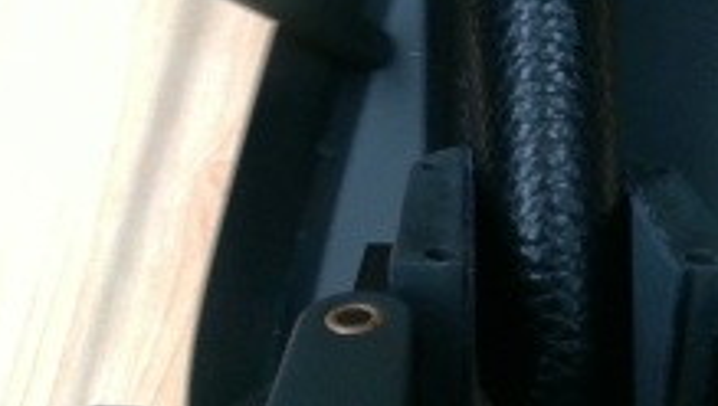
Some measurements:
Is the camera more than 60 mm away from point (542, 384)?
yes
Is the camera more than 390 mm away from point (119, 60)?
no
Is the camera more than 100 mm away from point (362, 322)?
no
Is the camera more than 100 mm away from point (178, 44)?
yes
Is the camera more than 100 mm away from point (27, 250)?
yes
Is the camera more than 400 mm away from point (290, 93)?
no
